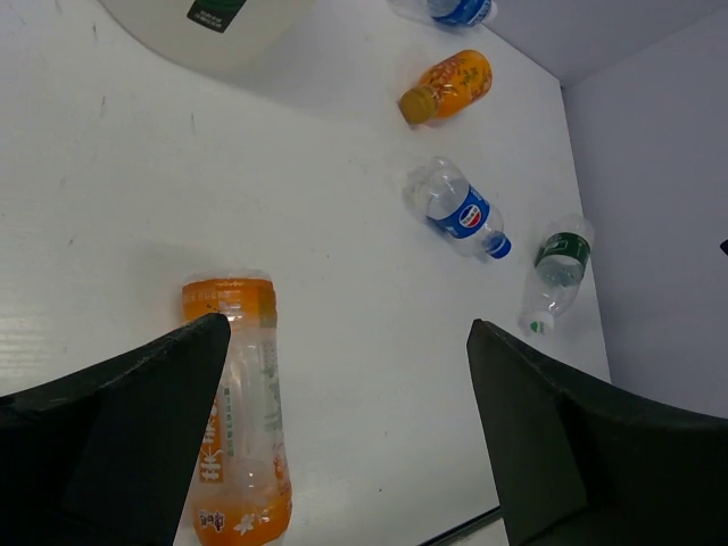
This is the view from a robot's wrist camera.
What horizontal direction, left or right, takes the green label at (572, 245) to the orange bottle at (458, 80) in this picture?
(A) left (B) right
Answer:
A
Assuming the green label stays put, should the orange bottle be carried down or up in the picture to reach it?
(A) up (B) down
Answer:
B
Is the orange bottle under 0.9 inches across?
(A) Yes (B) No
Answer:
B
